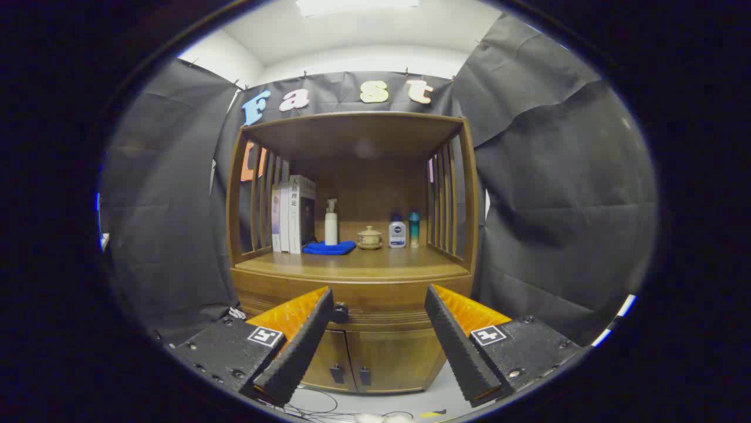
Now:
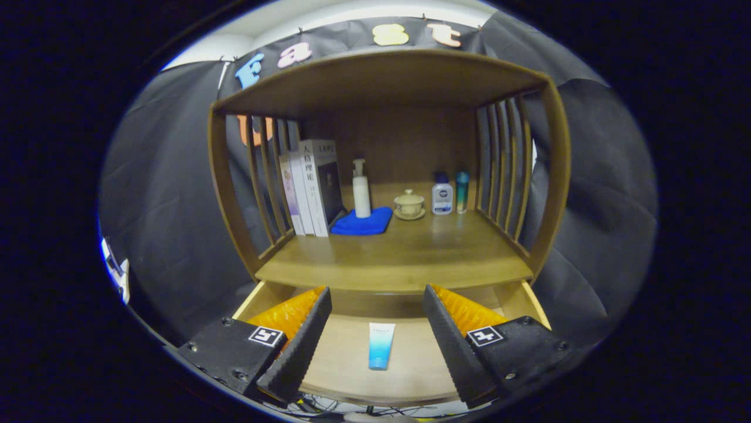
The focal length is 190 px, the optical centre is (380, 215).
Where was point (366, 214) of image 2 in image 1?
[333, 243]
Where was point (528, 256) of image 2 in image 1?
[465, 261]
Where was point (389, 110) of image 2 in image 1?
[359, 162]
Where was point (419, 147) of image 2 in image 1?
[380, 192]
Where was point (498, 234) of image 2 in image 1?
[443, 255]
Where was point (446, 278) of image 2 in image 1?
[391, 276]
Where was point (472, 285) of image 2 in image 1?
[412, 279]
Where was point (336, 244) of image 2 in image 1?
[306, 261]
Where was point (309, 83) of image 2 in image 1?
[308, 132]
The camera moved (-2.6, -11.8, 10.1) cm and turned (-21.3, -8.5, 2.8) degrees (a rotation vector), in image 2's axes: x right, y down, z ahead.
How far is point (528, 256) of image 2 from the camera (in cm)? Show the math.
In image 1: (465, 261)
Lens distortion: too large to triangulate
Depth by eye ~ 25.4 cm
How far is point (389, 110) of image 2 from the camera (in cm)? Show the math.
In image 1: (359, 162)
Lens distortion: too large to triangulate
Depth by eye ~ 45.3 cm
